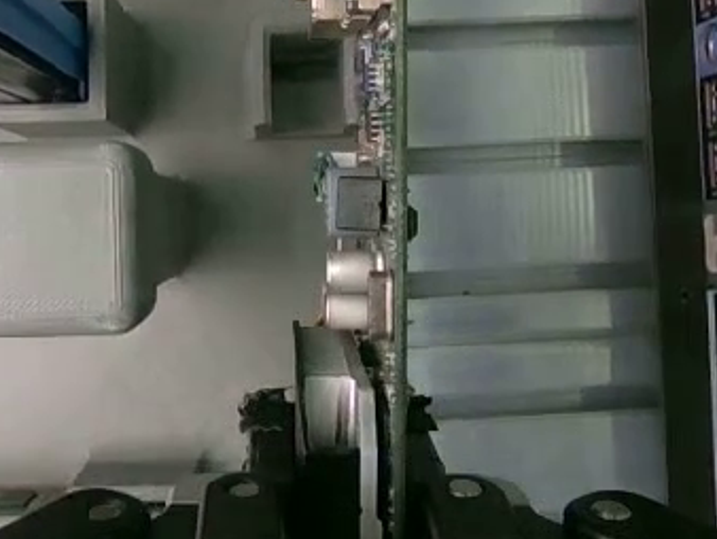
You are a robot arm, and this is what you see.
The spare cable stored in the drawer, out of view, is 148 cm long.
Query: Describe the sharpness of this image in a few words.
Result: Slightly soft and grainy
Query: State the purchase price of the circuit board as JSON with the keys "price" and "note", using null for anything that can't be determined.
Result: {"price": null, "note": "The price can't be told from the photo."}
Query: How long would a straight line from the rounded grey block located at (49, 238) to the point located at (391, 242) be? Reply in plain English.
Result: Approximately 5.2 cm.
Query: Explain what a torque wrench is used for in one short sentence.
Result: It tightens bolts or nuts to a specific torque.
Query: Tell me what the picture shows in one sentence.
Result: A green circuit board is seen edge-on between black gripper fingers, with a grey surface on the left and a ribbed, pale panel on the right.
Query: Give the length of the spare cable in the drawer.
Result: 148 cm
